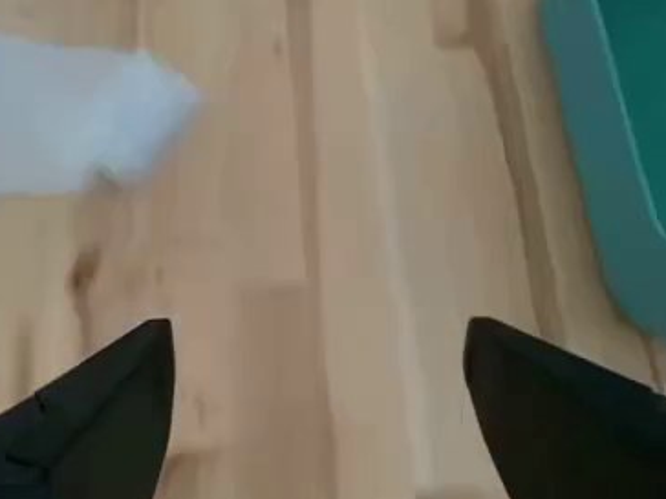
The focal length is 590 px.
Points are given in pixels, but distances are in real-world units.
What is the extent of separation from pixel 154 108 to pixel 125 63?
3.8 cm

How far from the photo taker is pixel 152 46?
356mm

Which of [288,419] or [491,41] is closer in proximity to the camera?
[288,419]

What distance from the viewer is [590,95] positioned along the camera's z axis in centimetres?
30.3

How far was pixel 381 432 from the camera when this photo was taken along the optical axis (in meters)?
0.30

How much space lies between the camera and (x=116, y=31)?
357 millimetres

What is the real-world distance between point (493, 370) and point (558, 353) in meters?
0.01

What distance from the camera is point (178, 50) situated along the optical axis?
35.6cm

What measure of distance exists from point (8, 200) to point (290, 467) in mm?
217

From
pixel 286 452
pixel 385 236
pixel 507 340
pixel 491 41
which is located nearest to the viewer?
pixel 507 340

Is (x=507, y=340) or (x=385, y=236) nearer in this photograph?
(x=507, y=340)

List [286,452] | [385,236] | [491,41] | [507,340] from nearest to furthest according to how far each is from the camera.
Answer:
[507,340] < [286,452] < [385,236] < [491,41]

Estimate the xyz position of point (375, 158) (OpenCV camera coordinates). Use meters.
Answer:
(0.024, -0.052, 0.343)

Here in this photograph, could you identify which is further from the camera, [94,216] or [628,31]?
[628,31]

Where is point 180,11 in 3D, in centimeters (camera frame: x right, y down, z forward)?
(-9.6, -14.9, 36.3)

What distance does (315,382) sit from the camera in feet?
1.00

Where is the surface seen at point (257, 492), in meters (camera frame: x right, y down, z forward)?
(-0.038, 0.120, 0.289)

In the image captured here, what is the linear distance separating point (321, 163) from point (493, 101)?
0.11m

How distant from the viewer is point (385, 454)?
0.30 m

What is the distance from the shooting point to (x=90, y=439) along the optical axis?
63mm

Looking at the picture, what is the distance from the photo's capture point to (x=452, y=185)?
0.34 metres

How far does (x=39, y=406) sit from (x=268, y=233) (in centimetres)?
26.1

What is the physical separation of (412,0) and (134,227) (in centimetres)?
21.9
